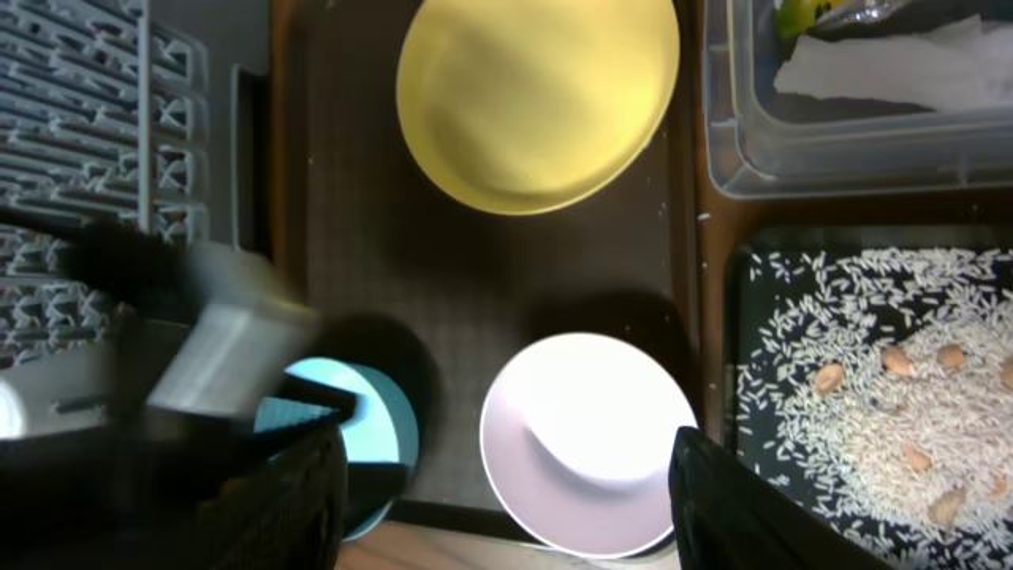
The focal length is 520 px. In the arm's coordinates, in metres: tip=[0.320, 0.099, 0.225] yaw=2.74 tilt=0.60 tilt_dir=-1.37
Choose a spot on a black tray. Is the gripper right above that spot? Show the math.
Black tray: at (752, 262)
Spot straight below the gripper: (635, 367)
Offset right in the picture ≈ 0.061 m
Offset up in the picture ≈ 0.058 m
Picture right, in the arm's axes = (cos(yaw), sin(yaw)) = (cos(2.74), sin(2.74)) = (-0.920, 0.391)
Picture up, in the arm's axes = (-sin(yaw), cos(yaw)) = (-0.391, -0.920)
Move = offset right × picture right + offset up × picture up = 0.061 × (-0.920, 0.391) + 0.058 × (-0.391, -0.920) = (-0.079, -0.030) m
Target = tip + move = (0.320, 0.099) + (-0.079, -0.030) = (0.241, 0.069) m
Distance to move = √((-0.079)² + (-0.030)²) = 0.085 m
Lined up (within 0.02 m)? 0.085 ≥ 0.02, so no
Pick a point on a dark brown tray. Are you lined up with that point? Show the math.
Dark brown tray: at (334, 238)
Spot straight below the gripper: (635, 367)
Offset right in the picture ≈ -0.228 m
Offset up in the picture ≈ 0.086 m
Picture right, in the arm's axes = (cos(yaw), sin(yaw)) = (cos(2.74), sin(2.74)) = (-0.920, 0.391)
Picture up, in the arm's axes = (-sin(yaw), cos(yaw)) = (-0.391, -0.920)
Move = offset right × picture right + offset up × picture up = -0.228 × (-0.920, 0.391) + 0.086 × (-0.391, -0.920) = (0.176, -0.168) m
Target = tip + move = (0.320, 0.099) + (0.176, -0.168) = (0.496, -0.069) m
Distance to move = √(0.176² + (-0.168)²) = 0.243 m
Lined up (within 0.02 m)? 0.243 ≥ 0.02, so no
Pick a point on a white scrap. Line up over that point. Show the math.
White scrap: at (902, 72)
Spot straight below the gripper: (635, 367)
Offset right in the picture ≈ 0.128 m
Offset up in the picture ≈ 0.148 m
Picture right, in the arm's axes = (cos(yaw), sin(yaw)) = (cos(2.74), sin(2.74)) = (-0.920, 0.391)
Picture up, in the arm's axes = (-sin(yaw), cos(yaw)) = (-0.391, -0.920)
Move = offset right × picture right + offset up × picture up = 0.128 × (-0.920, 0.391) + 0.148 × (-0.391, -0.920) = (-0.176, -0.086) m
Target = tip + move = (0.320, 0.099) + (-0.176, -0.086) = (0.144, 0.013) m
Distance to move = √((-0.176)² + (-0.086)²) = 0.196 m
Lined up before moving (within 0.02 m)? 0.196 ≥ 0.02, so no
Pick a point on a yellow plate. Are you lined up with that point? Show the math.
Yellow plate: at (538, 95)
Spot straight below the gripper: (635, 367)
Offset right in the picture ≈ -0.063 m
Offset up in the picture ≈ 0.171 m
Picture right, in the arm's axes = (cos(yaw), sin(yaw)) = (cos(2.74), sin(2.74)) = (-0.920, 0.391)
Picture up, in the arm's axes = (-sin(yaw), cos(yaw)) = (-0.391, -0.920)
Move = offset right × picture right + offset up × picture up = -0.063 × (-0.920, 0.391) + 0.171 × (-0.391, -0.920) = (-0.009, -0.182) m
Target = tip + move = (0.320, 0.099) + (-0.009, -0.182) = (0.311, -0.083) m
Distance to move = √((-0.009)² + (-0.182)²) = 0.182 m
Lined up (within 0.02 m)? 0.182 ≥ 0.02, so no
